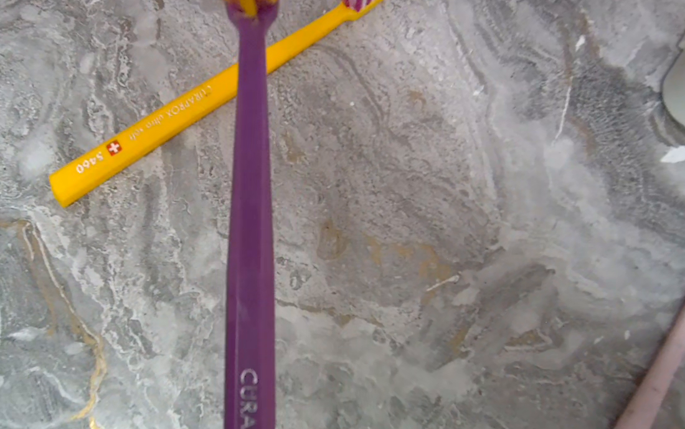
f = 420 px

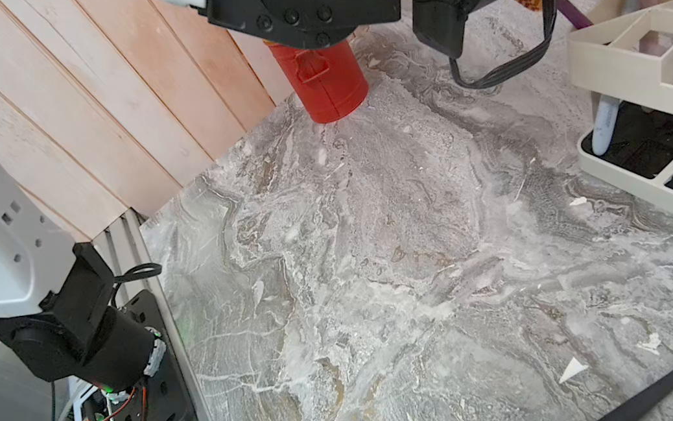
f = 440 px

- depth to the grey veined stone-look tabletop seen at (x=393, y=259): 39.7 cm
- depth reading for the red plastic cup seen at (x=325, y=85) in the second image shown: 56.6 cm
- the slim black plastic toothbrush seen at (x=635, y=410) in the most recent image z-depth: 22.8 cm
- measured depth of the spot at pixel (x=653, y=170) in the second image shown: 30.1 cm
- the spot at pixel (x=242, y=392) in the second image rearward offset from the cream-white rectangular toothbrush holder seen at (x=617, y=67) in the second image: 12.8 cm
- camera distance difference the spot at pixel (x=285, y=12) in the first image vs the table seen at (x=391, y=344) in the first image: 3.1 cm
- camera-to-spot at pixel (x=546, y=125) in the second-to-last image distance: 21.6 cm
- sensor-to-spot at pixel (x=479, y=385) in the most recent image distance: 28.7 cm
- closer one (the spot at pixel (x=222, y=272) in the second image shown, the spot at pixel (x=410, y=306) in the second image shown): the spot at pixel (x=410, y=306) in the second image shown
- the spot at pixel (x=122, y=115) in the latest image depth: 67.1 cm
